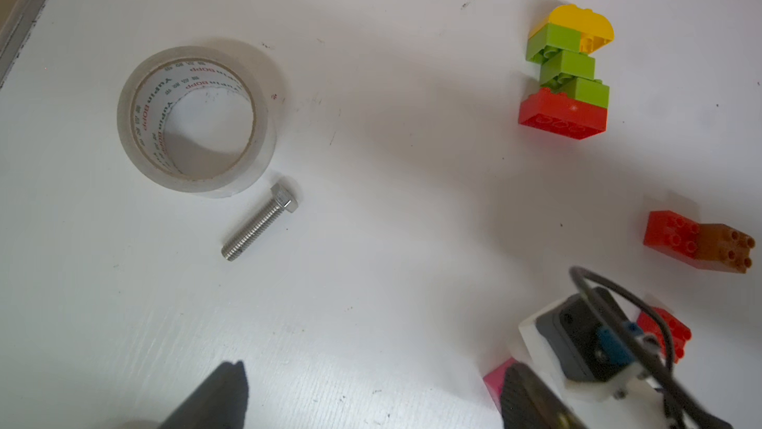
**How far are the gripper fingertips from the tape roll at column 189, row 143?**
10 in

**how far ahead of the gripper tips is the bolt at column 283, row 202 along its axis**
7 in

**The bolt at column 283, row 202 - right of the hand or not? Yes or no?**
No

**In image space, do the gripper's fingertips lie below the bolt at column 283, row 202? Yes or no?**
Yes

